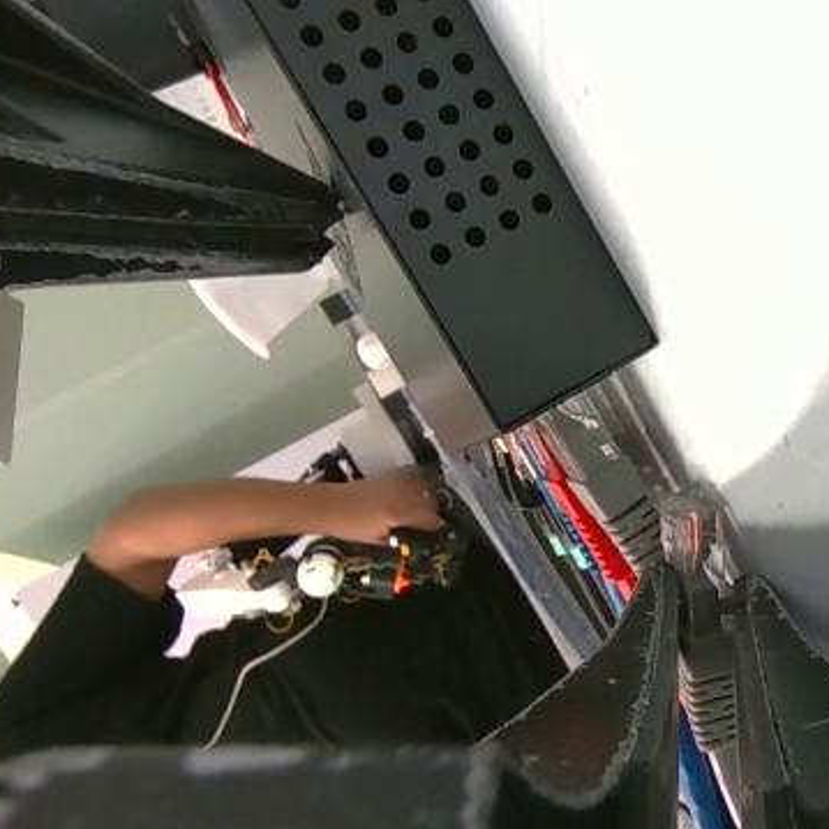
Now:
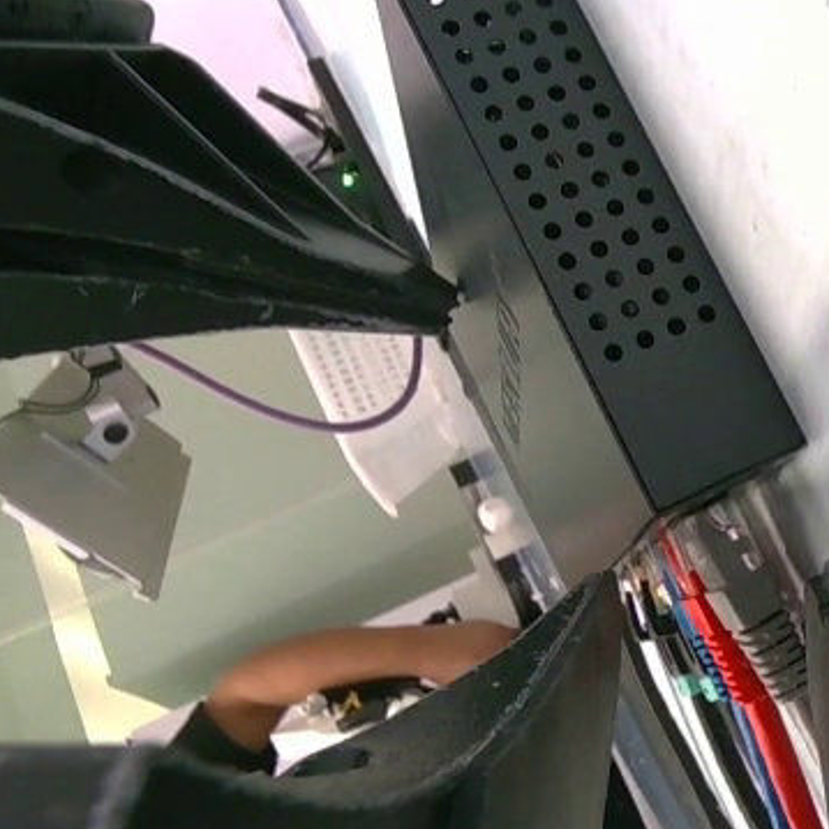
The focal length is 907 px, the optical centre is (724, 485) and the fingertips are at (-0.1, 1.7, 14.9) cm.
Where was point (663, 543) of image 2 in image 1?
[521, 433]
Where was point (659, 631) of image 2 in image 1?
[525, 503]
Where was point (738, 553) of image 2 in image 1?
[597, 444]
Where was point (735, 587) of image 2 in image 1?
[595, 479]
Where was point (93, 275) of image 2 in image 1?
out of view
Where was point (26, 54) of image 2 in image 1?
out of view
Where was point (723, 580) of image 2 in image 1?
[583, 473]
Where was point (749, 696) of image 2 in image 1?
[619, 574]
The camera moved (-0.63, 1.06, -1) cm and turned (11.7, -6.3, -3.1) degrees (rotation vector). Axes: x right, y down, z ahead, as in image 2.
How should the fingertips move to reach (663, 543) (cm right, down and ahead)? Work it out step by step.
Match in image 1: (521, 433)
Lens distortion: small
Corrected for the turn = (521, 433) rotated by (-11.7, 6.3, 3.1) degrees = (621, 610)
Disparity in y = 610 - 543 = 67 px
Pixels from centre = 610 - 485 = 125 px
Depth = (focal length * move down - pixels from centre * move ahead) / disparity = (907 * 1.06 - 125 * (-1)) / 67 = (961.42 - (-125)) / 67 = 1086.42 / 67 = 16.2 cm
Right of the camera = (x - centre x) * depth / focal length = (663 - 724) * 16.2 / 907 = -1.1 cm
Down from the camera = (y - centre y) * depth / focal length = (543 - 485) * 16.2 / 907 = 1.0 cm
Offset = (right, down, depth) - fingertips = (-1.1, 1.0, 16.2) - (-0.1, 1.7, 14.9) = (-1.0, -0.7, 1.3) cm
Between the fingers? maybe
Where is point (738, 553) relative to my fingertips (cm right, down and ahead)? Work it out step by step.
Match in image 1: (597, 444)
Lens distortion: small
Corrected for the turn = (597, 444) rotated by (-11.7, 6.3, 3.1) degrees = (694, 626)
Disparity in y = 626 - 553 = 73 px
Pixels from centre = 626 - 485 = 141 px
Depth = (focal length * move down - pixels from centre * move ahead) / disparity = (907 * 1.06 - 141 * (-1)) / 73 = (961.42 - (-141)) / 73 = 1102.42 / 73 = 15.1 cm
Right of the camera = (x - centre x) * depth / focal length = (738 - 724) * 15.1 / 907 = 0.2 cm
Down from the camera = (y - centre y) * depth / focal length = (553 - 485) * 15.1 / 907 = 1.1 cm
Offset = (right, down, depth) - fingertips = (0.2, 1.1, 15.1) - (-0.1, 1.7, 14.9) = (0.3, -0.6, 0.2) cm
Between the fingers? maybe
